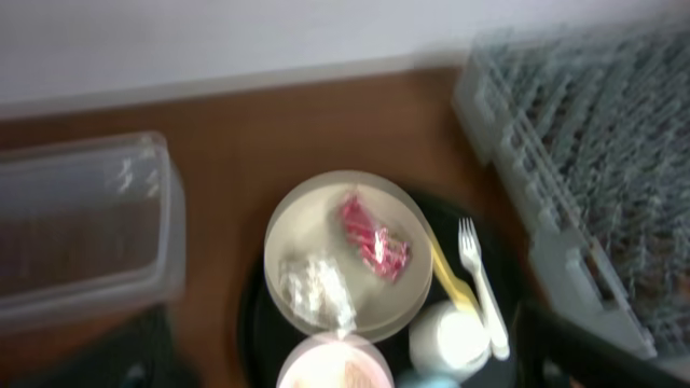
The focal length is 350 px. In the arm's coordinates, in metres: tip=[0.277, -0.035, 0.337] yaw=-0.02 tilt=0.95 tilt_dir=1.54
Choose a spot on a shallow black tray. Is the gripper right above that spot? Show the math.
Shallow black tray: pixel (270, 337)
Going straight down, the gripper lands at: (335, 367)
Gap right in the picture: about -0.079 m
Gap up in the picture: about 0.031 m
Picture right, in the arm's axes = (cos(yaw), sin(yaw)) = (cos(-0.02), sin(-0.02)) = (1.000, -0.020)
Picture up, in the arm's axes = (-sin(yaw), cos(yaw)) = (0.020, 1.000)
Move = gap right * picture right + gap up * picture up = -0.079 * (1.000, -0.020) + 0.031 * (0.020, 1.000) = (-0.078, 0.033) m
Goal = tip + move = (0.277, -0.035) + (-0.078, 0.033) = (0.199, -0.002) m
Distance to move = sqrt((-0.078)^2 + 0.033^2) = 0.085 m
Lined up (within 0.02 m)? 0.085 >= 0.02, so no
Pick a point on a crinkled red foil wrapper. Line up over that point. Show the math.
Crinkled red foil wrapper: pixel (384, 251)
Going straight down, the gripper lands at: (335, 367)
Gap right in the picture: about 0.058 m
Gap up in the picture: about 0.134 m
Picture right, in the arm's axes = (cos(yaw), sin(yaw)) = (cos(-0.02), sin(-0.02)) = (1.000, -0.020)
Picture up, in the arm's axes = (-sin(yaw), cos(yaw)) = (0.020, 1.000)
Move = gap right * picture right + gap up * picture up = 0.058 * (1.000, -0.020) + 0.134 * (0.020, 1.000) = (0.061, 0.133) m
Goal = tip + move = (0.277, -0.035) + (0.061, 0.133) = (0.338, 0.098) m
Distance to move = sqrt(0.061^2 + 0.133^2) = 0.146 m
Lined up to begin with (within 0.02 m)? 0.146 >= 0.02, so no
